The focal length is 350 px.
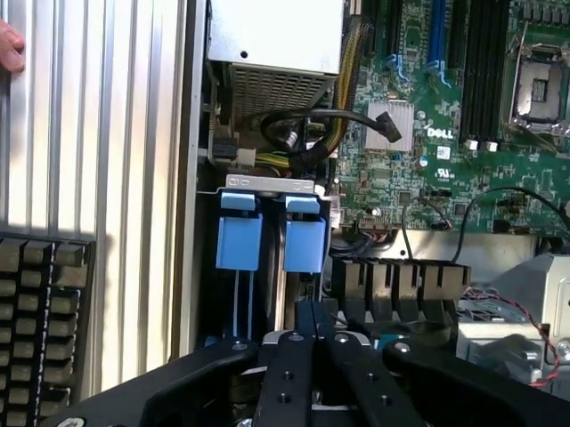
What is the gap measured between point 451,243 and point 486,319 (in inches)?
3.86

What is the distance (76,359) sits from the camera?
30.2 centimetres

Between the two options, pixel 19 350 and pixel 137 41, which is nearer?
pixel 19 350

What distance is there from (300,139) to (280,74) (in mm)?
146

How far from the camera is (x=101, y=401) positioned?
0.077m

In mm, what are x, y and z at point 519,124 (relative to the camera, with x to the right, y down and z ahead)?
(228, -91, 336)

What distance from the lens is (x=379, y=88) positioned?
1.052ft

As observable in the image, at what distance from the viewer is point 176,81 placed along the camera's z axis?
31.8 cm

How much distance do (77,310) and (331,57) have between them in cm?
28.3

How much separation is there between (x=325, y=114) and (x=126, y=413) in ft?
0.660

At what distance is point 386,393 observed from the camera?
7.9cm

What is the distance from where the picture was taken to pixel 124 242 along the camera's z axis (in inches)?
12.64

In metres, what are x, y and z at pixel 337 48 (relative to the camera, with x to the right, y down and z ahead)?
(0.025, -0.081, 0.166)

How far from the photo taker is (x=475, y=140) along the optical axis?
32.0 centimetres

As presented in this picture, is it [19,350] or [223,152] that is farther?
[19,350]

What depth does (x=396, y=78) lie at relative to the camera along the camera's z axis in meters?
0.322

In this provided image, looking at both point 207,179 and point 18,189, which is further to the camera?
point 18,189

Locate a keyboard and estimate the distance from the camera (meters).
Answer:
(40,311), 0.281 meters
